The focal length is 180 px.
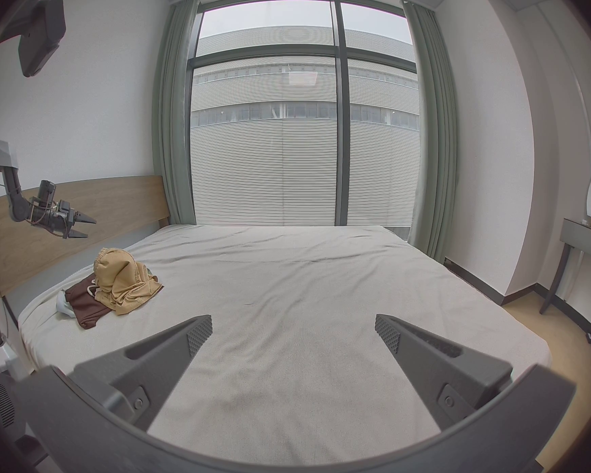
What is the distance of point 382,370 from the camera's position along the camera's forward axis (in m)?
0.301

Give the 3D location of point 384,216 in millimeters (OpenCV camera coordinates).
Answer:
(830, -177, 1517)

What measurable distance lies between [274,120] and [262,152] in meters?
0.315

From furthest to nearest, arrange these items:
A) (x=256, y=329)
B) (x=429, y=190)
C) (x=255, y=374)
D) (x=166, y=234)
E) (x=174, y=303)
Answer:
(x=429, y=190)
(x=166, y=234)
(x=174, y=303)
(x=256, y=329)
(x=255, y=374)

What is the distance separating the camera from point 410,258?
0.845 m

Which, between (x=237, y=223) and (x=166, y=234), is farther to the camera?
(x=237, y=223)

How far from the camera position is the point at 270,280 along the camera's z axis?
0.686m

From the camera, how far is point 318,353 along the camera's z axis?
0.367 metres

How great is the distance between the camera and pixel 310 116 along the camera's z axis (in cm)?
136.0

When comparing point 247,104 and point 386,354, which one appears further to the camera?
point 247,104

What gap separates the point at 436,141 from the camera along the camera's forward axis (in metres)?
1.169

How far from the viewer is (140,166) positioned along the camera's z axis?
44.22 inches

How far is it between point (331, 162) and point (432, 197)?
0.974 metres

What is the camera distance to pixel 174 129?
1162 mm

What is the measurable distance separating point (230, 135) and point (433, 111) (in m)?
1.873

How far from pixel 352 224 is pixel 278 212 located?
680mm

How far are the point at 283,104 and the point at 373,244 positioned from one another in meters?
1.385

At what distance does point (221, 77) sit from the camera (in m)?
1.206

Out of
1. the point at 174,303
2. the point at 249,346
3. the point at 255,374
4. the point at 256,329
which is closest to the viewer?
the point at 255,374

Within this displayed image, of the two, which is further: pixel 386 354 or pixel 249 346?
pixel 249 346

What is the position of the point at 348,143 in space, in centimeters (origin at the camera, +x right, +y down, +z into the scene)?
(44.2, -76.5, 131.4)

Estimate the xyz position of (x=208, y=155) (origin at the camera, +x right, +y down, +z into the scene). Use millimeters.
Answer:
(-809, -751, 1425)

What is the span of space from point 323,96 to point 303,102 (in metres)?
0.197
